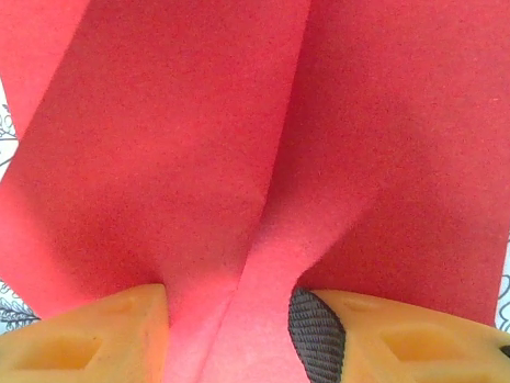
Lining up with the paper near [214, 94] — what's the left/right and up/down move for the gripper?
A: 5 mm to the left and 47 mm up
B: 5 mm to the left and 47 mm down
-> A
